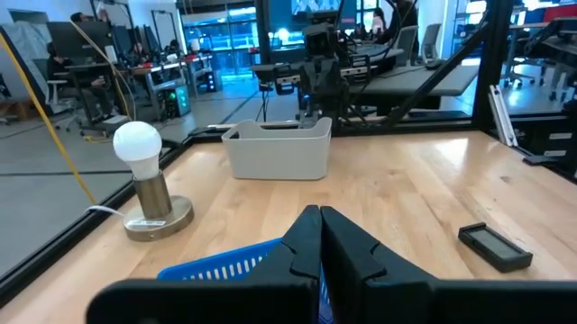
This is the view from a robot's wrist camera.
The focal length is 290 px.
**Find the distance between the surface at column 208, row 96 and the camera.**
Roughly 543.4 cm

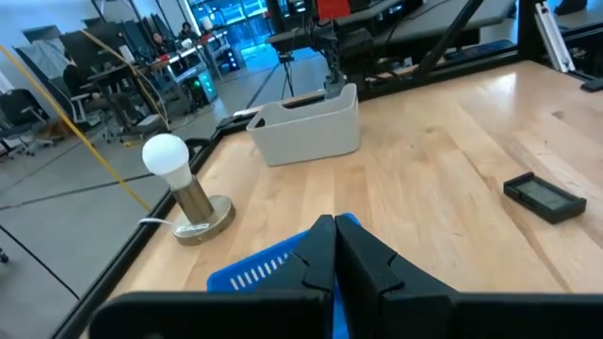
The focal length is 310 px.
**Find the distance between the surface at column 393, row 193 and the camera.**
Roughly 40.6 cm

